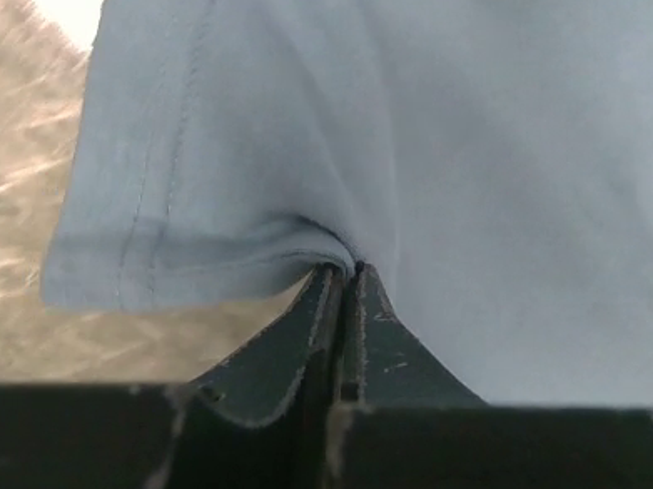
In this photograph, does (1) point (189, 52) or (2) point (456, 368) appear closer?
(1) point (189, 52)

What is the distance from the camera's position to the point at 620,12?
18.0 centimetres

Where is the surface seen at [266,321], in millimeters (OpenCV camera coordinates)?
(-19, 24, 213)

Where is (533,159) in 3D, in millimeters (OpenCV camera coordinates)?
(64, -26, 196)

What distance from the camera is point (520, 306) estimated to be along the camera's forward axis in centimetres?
21.9

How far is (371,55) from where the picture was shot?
0.590 ft

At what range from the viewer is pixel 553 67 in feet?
0.607

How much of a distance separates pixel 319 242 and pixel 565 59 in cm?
9.1

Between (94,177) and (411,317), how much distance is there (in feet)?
0.351

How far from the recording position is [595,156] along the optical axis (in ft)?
0.647

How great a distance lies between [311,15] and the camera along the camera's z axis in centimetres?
17.4

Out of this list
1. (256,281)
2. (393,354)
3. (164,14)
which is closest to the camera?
(393,354)

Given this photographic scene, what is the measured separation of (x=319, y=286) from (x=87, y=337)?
112 mm

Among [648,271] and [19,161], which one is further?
[648,271]

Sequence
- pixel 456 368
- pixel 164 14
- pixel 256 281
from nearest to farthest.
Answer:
1. pixel 164 14
2. pixel 256 281
3. pixel 456 368

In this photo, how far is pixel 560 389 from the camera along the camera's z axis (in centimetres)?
23.5

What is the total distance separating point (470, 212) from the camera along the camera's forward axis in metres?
0.203

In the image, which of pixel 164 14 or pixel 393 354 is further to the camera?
pixel 164 14

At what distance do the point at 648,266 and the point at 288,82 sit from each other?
0.445 feet

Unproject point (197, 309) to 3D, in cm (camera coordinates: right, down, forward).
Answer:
(-4.0, 2.0, 20.8)

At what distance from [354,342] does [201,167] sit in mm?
103

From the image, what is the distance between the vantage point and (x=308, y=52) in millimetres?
178

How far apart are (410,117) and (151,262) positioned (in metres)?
0.087
